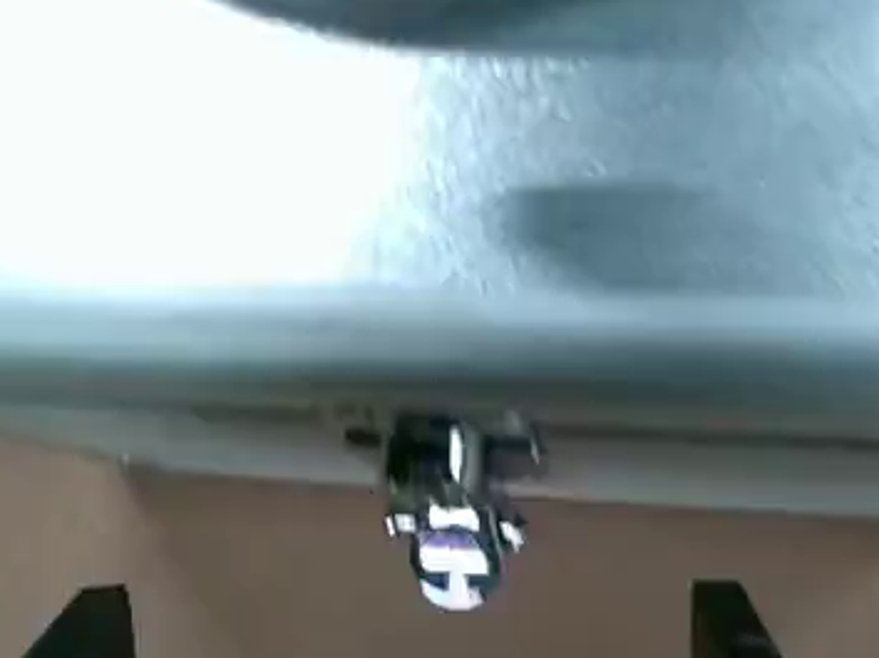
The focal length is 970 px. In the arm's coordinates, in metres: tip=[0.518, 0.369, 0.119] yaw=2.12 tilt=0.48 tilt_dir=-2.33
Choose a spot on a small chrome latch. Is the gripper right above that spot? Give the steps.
Small chrome latch: at (450, 468)
Going straight down, the gripper lands at: (442, 597)
Gap right in the image ≈ 0.006 m
Gap up in the image ≈ 0.020 m
Image right, in the arm's axes = (cos(yaw), sin(yaw)) = (cos(2.12), sin(2.12)) = (-0.522, 0.853)
Image up, in the arm's axes = (-sin(yaw), cos(yaw)) = (-0.853, -0.522)
Move = gap right × image right + gap up × image up = 0.006 × (-0.522, 0.853) + 0.020 × (-0.853, -0.522) = (-0.020, -0.005) m
New position = tip + move = (0.518, 0.369) + (-0.020, -0.005) = (0.498, 0.364) m
Length of the move = √((-0.020)² + (-0.005)²) = 0.021 m
Lined up (within 0.02 m)? 0.021 ≥ 0.02, so no
